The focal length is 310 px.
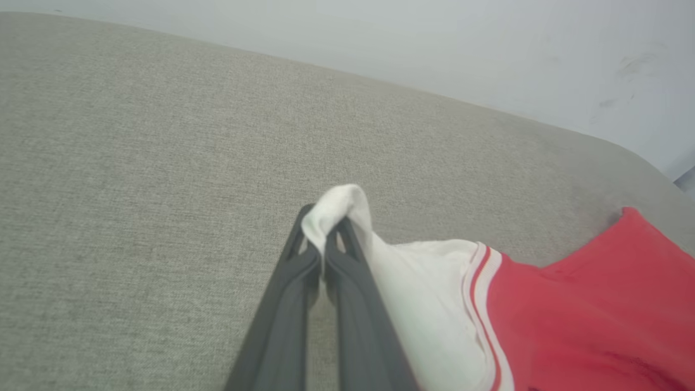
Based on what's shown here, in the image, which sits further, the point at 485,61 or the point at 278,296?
the point at 485,61

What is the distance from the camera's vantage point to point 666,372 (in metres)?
0.194

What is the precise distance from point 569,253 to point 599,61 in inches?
23.74

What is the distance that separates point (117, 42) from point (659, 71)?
1.031m

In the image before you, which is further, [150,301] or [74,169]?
[74,169]

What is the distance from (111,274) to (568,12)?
0.781 meters

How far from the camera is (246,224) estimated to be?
19.6 cm

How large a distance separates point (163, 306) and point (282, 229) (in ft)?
0.260

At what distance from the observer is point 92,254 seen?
0.515 feet

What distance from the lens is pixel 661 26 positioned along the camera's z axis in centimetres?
60.6

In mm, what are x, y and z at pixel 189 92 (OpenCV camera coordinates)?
(-146, -95, 276)

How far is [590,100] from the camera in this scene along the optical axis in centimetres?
71.7

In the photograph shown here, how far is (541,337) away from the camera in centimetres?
19.6

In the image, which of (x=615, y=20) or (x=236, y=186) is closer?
(x=236, y=186)

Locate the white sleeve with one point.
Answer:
(335, 209)

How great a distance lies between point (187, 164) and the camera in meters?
0.214

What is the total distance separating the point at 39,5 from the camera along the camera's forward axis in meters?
0.442

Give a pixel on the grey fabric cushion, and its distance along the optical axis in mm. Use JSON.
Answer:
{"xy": [89, 195], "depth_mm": 177}

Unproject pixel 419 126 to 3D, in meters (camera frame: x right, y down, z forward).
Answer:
(0.082, -0.079, 0.358)
